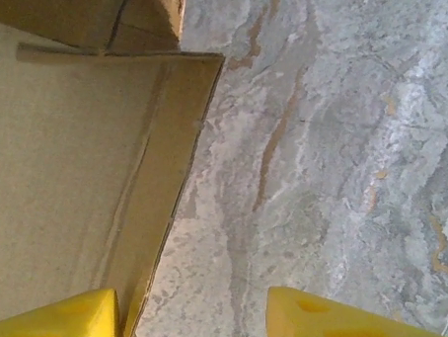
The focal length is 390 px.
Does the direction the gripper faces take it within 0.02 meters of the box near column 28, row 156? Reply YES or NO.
NO

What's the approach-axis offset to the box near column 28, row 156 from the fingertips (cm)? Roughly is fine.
Around 4 centimeters to go.

